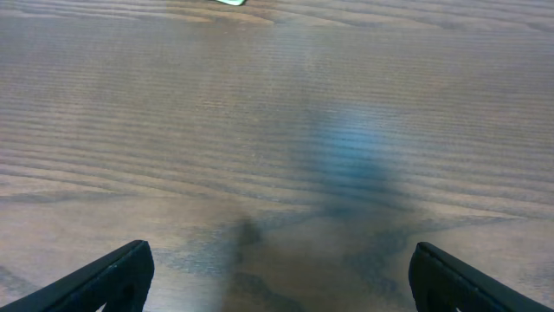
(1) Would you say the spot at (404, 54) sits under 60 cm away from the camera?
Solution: yep
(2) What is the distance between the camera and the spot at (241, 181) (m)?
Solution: 0.19 m, roughly.
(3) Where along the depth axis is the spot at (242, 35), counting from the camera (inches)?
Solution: Estimated at 10 in.
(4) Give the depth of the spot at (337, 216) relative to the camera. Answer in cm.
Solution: About 18 cm from the camera.
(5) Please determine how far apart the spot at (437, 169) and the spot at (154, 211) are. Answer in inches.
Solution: 8 in
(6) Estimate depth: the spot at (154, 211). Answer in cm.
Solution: Looks like 18 cm.
